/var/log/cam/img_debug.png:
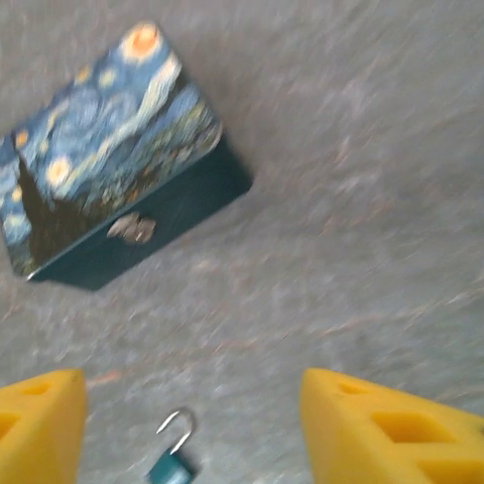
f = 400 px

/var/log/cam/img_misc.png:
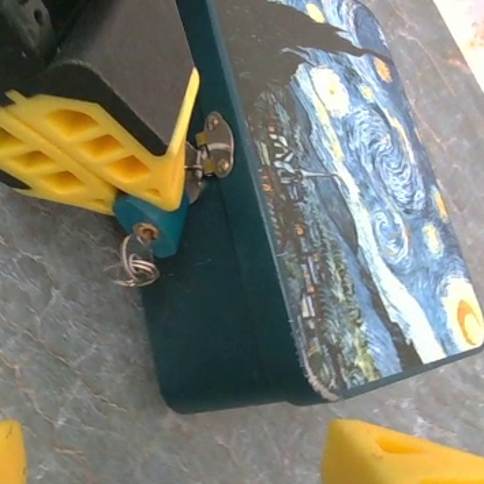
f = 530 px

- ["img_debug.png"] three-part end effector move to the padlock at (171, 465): 14 mm left, then 177 mm down, then 99 mm forward
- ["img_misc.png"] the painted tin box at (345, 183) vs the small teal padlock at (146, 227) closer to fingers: the small teal padlock
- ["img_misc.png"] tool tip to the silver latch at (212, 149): 108 mm
